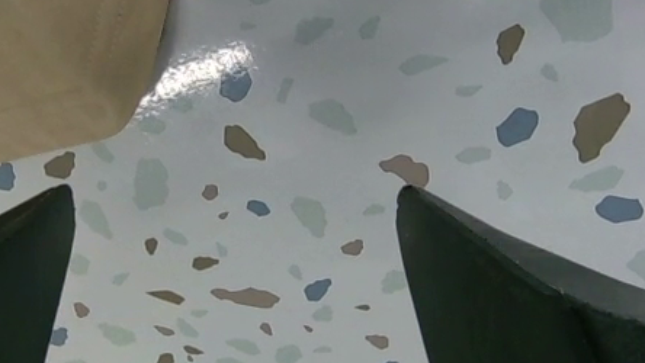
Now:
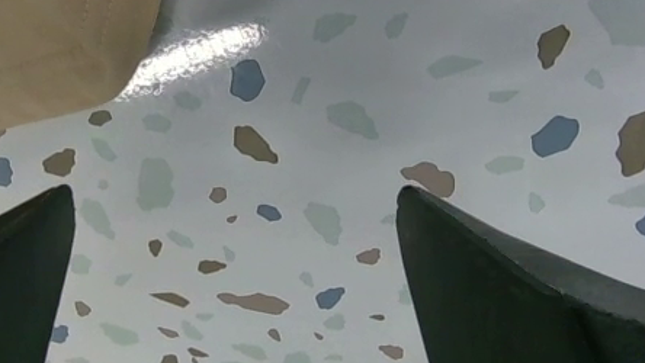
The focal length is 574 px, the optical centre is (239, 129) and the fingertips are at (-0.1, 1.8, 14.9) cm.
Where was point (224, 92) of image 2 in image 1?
[214, 93]
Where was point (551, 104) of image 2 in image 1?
[512, 97]
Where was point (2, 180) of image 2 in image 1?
[4, 185]
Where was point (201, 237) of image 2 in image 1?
[194, 234]
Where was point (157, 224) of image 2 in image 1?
[153, 222]
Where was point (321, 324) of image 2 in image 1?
[310, 316]
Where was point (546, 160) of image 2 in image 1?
[511, 149]
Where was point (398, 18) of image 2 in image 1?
[372, 21]
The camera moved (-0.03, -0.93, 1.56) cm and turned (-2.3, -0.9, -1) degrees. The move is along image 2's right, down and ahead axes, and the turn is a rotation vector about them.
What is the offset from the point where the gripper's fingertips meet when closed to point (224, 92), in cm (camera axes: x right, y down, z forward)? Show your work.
Match in image 1: (214, 93)
Lens distortion: small
Corrected for the turn = (214, 93) rotated by (2.3, 0.9, 1) degrees = (224, 69)
Disparity in y = 69 - 92 = -23 px
Pixels from centre = 69 - 129 = -60 px
Depth = (focal length * move down - pixels from centre * move ahead) / disparity = (574 * (-0.93) - (-60) * 1.56) / (-23) = (-533.82 - (-93.6)) / (-23) = -440.22 / (-23) = 19.1 cm
Right of the camera = (x - centre x) * depth / focal length = (224 - 239) * 19.1 / 574 = -0.5 cm
Down from the camera = (y - centre y) * depth / focal length = (92 - 129) * 19.1 / 574 = -1.2 cm
From the fingertips = (right, down, depth) - fingertips = (-0.5, -1.2, 19.1) - (-0.1, 1.8, 14.9) = (-0.4, -3.0, 4.2) cm
If I closed now, would that point be between the fingertips? no
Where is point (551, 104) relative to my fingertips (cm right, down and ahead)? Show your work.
Match in image 1: (512, 97)
Lens distortion: small
Corrected for the turn = (512, 97) rotated by (2.3, 0.9, 1) degrees = (525, 78)
Disparity in x = 525 - 551 = -26 px
Pixels from centre = 525 - 239 = 286 px
Depth = (focal length * move right - pixels from centre * move ahead) / disparity = (574 * (-0.03) - 286 * 1.56) / (-26) = (-17.22 - 446.16) / (-26) = -463.38 / (-26) = 17.8 cm
Right of the camera = (x - centre x) * depth / focal length = (551 - 239) * 17.8 / 574 = 9.7 cm
Down from the camera = (y - centre y) * depth / focal length = (104 - 129) * 17.8 / 574 = -0.8 cm
From the fingertips = (right, down, depth) - fingertips = (9.7, -0.8, 17.8) - (-0.1, 1.8, 14.9) = (9.8, -2.6, 2.9) cm
If I closed now, would that point be between the fingertips? no
